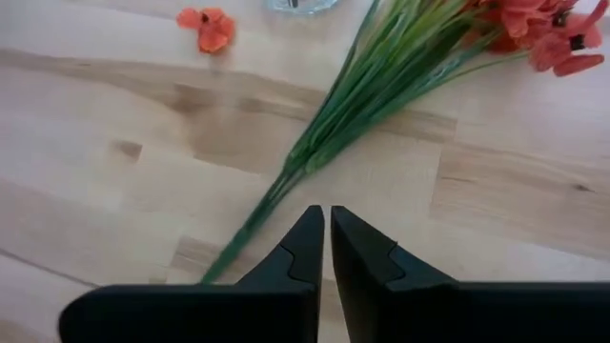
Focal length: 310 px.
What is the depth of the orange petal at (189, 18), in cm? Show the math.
Actual size ≈ 1.6 cm
Edges: (176, 18), (200, 18)
Size in pixels = 200 - 176 = 24 px
Distance from the camera = focal length * actual size / size in pixels = 310 * 1.6 / 24 = 20.7 cm
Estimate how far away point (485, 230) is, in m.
0.15
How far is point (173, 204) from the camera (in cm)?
18.0
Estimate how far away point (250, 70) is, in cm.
19.1
